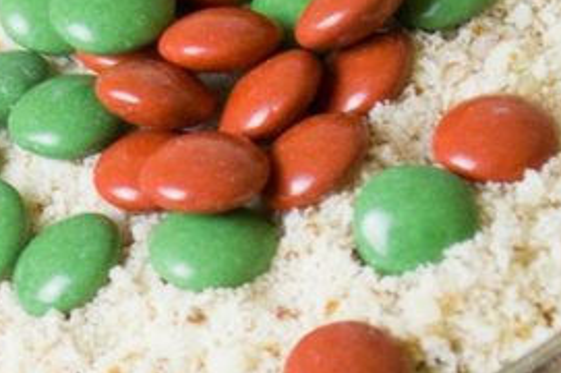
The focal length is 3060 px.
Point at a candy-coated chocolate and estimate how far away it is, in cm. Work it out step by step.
Location: (205, 173)
Edges: (141, 181), (268, 166)
Apparent size = sqrt((268 - 141)^2 + (181 - 166)^2) = 128 px
True size: about 1.2 cm
Distance from the camera = focal length * true size / apparent size = 3060 * 1.2 / 128 = 28.7 cm
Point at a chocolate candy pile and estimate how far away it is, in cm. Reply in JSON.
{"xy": [201, 83], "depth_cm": 29.2}
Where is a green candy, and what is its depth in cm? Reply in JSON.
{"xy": [112, 7], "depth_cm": 29.2}
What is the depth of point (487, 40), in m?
0.288
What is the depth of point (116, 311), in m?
0.281
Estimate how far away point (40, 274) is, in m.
0.282
